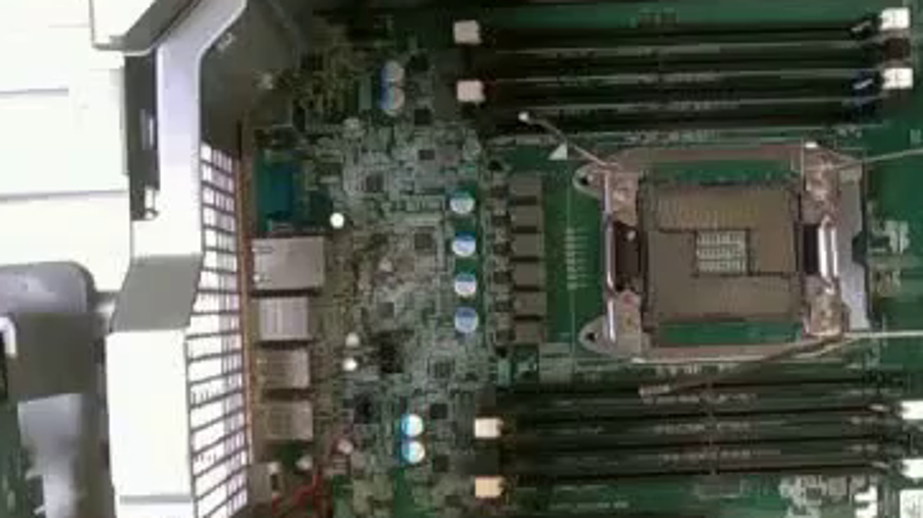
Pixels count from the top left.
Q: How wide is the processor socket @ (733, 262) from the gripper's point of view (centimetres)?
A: about 8.7 centimeters
